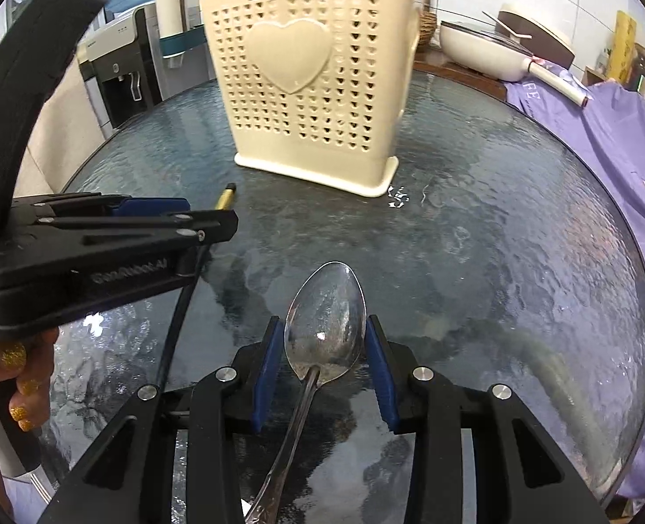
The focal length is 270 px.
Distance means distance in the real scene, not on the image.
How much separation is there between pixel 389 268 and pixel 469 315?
5.4cm

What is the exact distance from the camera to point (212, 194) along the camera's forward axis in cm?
19.6

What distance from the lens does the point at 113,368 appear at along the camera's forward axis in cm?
11.2

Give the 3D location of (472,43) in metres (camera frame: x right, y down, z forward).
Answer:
(0.373, -0.534, 0.424)

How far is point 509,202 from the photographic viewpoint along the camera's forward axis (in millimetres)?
191

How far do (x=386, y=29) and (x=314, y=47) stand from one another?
0.042 metres

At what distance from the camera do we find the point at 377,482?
0.087m

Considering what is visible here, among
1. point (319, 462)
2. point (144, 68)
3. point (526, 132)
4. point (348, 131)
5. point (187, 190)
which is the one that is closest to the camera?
point (319, 462)

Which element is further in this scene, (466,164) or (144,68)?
(144,68)

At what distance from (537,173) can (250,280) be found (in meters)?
0.316

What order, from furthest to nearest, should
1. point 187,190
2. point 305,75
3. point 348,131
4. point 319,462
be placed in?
1. point 187,190
2. point 348,131
3. point 305,75
4. point 319,462

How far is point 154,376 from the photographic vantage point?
11.3 cm

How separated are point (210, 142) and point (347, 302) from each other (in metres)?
0.233

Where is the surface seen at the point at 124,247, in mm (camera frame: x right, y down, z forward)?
(-57, -4, 63)

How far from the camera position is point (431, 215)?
0.587ft

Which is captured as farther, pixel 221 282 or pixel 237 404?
pixel 221 282

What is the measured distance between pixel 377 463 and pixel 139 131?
45.7cm

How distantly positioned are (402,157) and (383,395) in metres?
0.206

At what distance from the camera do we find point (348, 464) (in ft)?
0.303

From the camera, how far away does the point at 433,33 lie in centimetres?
55.5

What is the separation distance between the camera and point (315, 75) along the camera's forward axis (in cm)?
13.0

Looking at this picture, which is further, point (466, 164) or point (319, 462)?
point (466, 164)

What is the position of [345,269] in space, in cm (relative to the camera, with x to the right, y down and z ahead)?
(1.1, 0.3, 12.9)
